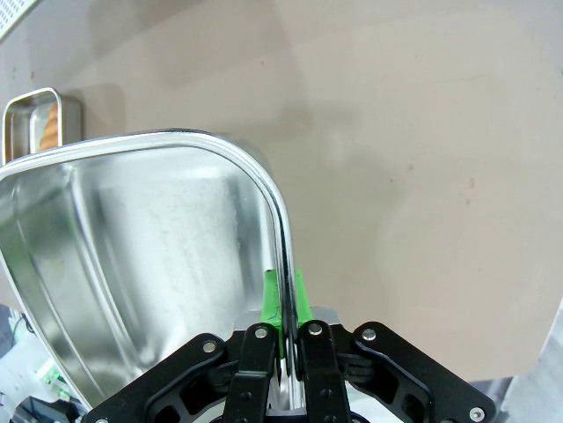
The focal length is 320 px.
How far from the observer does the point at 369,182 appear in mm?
332

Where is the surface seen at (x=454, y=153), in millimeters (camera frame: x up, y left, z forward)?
(71, -192, 316)

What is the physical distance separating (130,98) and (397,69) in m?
0.30

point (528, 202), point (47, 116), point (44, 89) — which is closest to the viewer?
point (44, 89)

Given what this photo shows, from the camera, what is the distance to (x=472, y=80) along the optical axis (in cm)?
29.4

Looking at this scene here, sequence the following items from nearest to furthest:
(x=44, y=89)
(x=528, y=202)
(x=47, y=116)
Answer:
(x=44, y=89) → (x=528, y=202) → (x=47, y=116)

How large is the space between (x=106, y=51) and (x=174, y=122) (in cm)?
14.4

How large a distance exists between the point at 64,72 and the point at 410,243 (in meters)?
0.49

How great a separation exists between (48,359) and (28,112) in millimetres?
591

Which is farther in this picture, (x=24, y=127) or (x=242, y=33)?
(x=24, y=127)

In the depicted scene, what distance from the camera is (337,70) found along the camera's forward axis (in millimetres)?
308

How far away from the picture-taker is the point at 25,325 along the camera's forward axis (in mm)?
583

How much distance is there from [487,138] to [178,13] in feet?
1.26

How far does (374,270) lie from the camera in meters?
0.35

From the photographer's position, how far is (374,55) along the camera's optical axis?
0.30 m

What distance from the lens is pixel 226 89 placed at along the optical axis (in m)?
0.32

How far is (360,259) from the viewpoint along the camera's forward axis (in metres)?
0.35

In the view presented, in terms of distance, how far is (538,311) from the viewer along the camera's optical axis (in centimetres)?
34.6

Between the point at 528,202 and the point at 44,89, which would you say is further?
the point at 528,202

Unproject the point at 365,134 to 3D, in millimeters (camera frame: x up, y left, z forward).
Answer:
(88, -88, 321)

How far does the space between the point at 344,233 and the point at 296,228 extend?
0.05 metres

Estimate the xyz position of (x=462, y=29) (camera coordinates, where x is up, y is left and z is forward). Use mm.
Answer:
(216, -207, 281)
